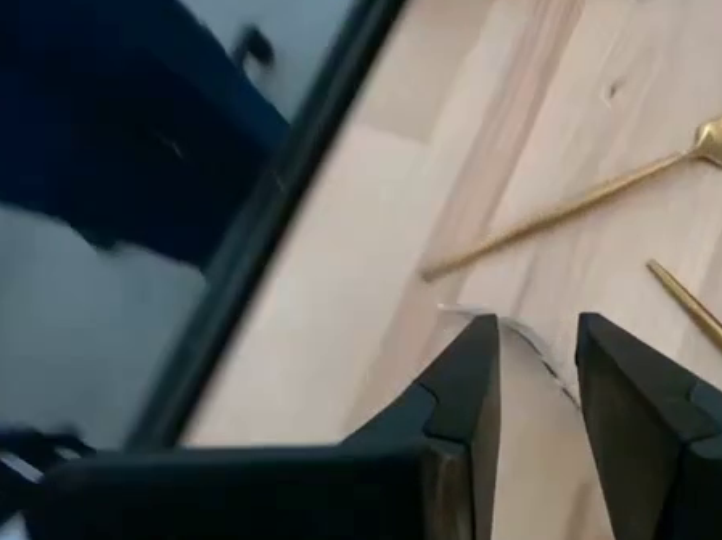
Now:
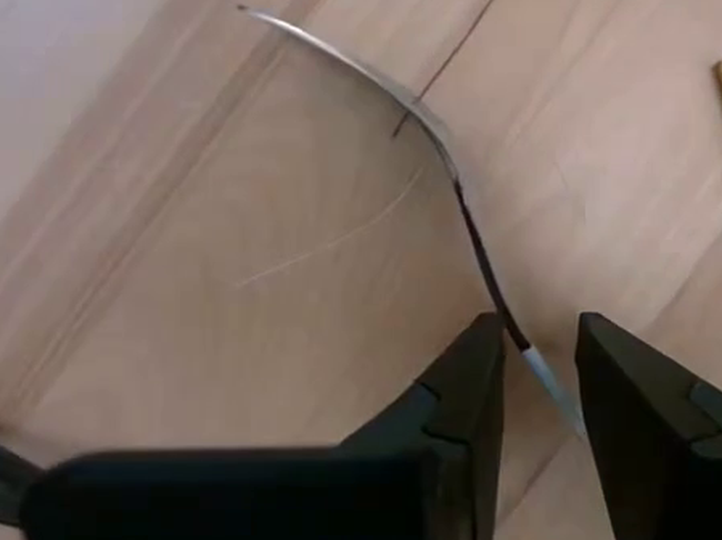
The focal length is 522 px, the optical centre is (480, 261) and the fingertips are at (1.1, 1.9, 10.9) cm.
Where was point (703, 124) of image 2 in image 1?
[652, 293]
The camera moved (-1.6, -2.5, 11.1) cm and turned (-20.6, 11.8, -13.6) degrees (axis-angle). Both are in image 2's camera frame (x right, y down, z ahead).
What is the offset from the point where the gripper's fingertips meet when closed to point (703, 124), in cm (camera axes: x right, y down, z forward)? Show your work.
In image 1: (652, 293)
Lens distortion: small
With the camera's turn undone = (652, 293) rotated by (20.6, -11.8, 13.6) degrees = (553, 132)
Shift in x = 553 - 703 = -150 px
Pixels from centre = 553 - 480 = 73 px
Depth = (focal length * move right - pixels from centre * move ahead) / shift = (522 * (-1.6) - 73 * 11.1) / (-150) = (-835.2 - 810.3) / (-150) = -1645.5 / (-150) = 11.0 cm
Right of the camera = (x - centre x) * depth / focal length = (703 - 480) * 11.0 / 522 = 4.7 cm
Down from the camera = (y - centre y) * depth / focal length = (124 - 261) * 11.0 / 522 = -2.9 cm
From the fingertips = (right, down, depth) - fingertips = (4.7, -2.9, 11.0) - (1.1, 1.9, 10.9) = (3.6, -4.8, 0.1) cm
Would the fingertips close on that exact spot? no
